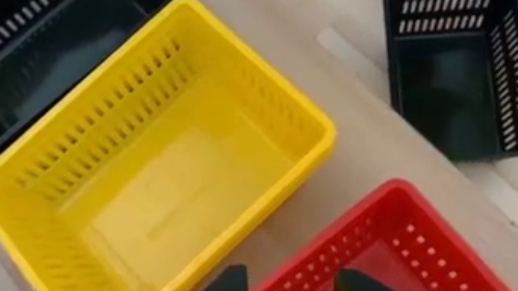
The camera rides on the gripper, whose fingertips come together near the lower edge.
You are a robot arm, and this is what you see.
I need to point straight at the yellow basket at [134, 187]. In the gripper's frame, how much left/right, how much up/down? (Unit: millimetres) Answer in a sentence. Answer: Aligning the claw with the yellow basket at [134, 187] in gripper coordinates takes 80 mm to the left and 42 mm down.
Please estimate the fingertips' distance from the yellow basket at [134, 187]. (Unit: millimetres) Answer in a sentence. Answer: The separation between the fingertips and the yellow basket at [134, 187] measures 206 mm.
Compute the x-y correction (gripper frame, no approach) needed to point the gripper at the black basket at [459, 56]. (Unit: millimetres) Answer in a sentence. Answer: The end effector points straight at the black basket at [459, 56] after shifting 185 mm to the right and 19 mm up.
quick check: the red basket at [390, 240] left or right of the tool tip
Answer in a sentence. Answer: The red basket at [390, 240] is positioned to the gripper's right.
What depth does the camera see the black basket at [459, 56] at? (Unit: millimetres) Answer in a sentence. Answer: Looking through the camera, the black basket at [459, 56] is about 457 mm away.
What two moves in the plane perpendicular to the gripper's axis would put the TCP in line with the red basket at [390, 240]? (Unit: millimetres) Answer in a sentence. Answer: The alignment correction needed for the red basket at [390, 240] in the gripper frame is 62 mm to the right and 53 mm down.
